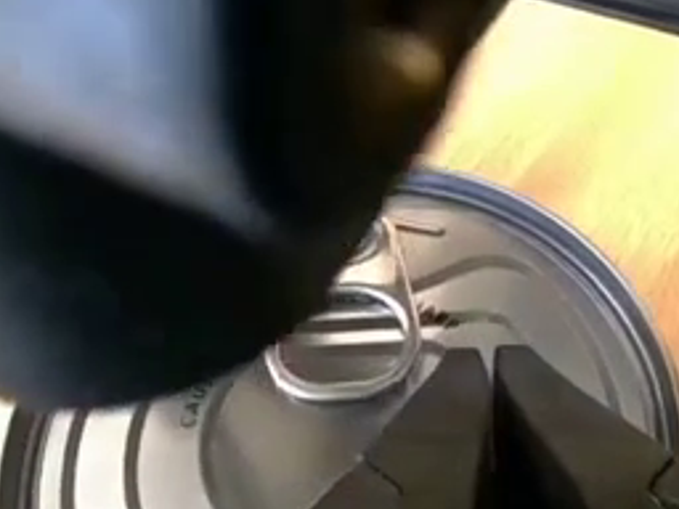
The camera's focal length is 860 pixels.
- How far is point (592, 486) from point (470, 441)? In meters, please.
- I get 0.013 meters.
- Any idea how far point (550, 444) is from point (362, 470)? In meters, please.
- Best guess: 0.018 meters.
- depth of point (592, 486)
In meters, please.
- Somewhere near 0.068 meters.
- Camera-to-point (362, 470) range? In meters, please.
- Close to 0.073 meters.
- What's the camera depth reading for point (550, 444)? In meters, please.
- That's 0.077 meters.
